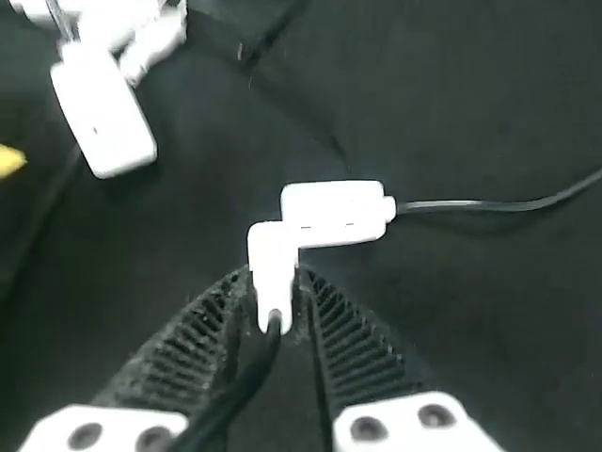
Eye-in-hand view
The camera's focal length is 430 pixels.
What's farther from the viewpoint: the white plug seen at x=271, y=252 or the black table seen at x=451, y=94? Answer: the black table
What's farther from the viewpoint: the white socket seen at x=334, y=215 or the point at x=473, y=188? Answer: the point at x=473, y=188
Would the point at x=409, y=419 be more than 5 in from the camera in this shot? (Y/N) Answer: N
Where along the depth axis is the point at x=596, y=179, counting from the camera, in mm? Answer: 248 mm
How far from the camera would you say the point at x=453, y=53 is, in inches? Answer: 9.4 in
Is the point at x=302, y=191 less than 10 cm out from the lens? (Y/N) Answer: N
